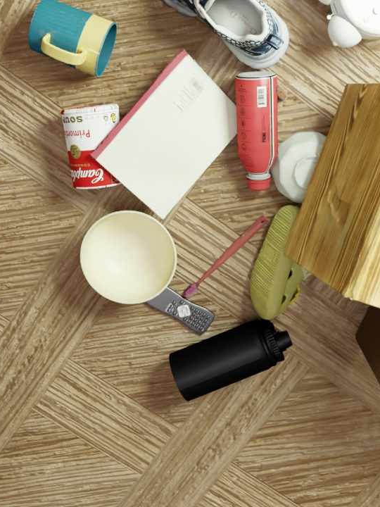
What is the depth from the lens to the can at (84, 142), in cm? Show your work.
Edge pixels: (90, 106), (90, 189)
True size parallel to the image plane ≈ 12.7 cm
Size in pixels = 189 - 106 = 83 px
Focal length ≈ 650 px
Distance from the camera = focal length * true size / size in pixels = 650 * 12.7 / 83 = 99.5 cm
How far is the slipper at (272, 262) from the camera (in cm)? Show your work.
Edge pixels: (298, 207), (255, 311)
True size parallel to the image plane ≈ 18.3 cm
Size in pixels = sqrt((298 - 255)^2 + (311 - 207)^2) = 113 px
Distance from the camera = focal length * true size / size in pixels = 650 * 18.3 / 113 = 105.3 cm
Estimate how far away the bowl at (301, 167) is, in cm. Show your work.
Edge pixels: (314, 131), (288, 199)
True size parallel to the image plane ≈ 11.4 cm
Size in pixels = sqrt((314 - 288)^2 + (199 - 131)^2) = 73 px
Distance from the camera = focal length * true size / size in pixels = 650 * 11.4 / 73 = 101.5 cm
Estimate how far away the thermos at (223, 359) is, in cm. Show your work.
Edge pixels: (174, 379), (288, 333)
True size parallel to the image plane ≈ 20.7 cm
Size in pixels = sqrt((288 - 174)^2 + (379 - 333)^2) = 123 px
Distance from the camera = focal length * true size / size in pixels = 650 * 20.7 / 123 = 109.4 cm
